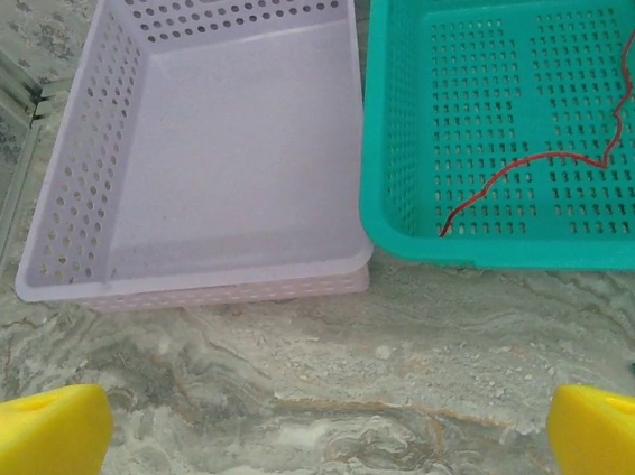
1. Is the lilac basket at (68,178) left or right of the robot hand?
Should be left.
2. Compute the distance along the gripper's forward axis from the finger tips to the lilac basket at (68,178).
The lilac basket at (68,178): 0.286 m.
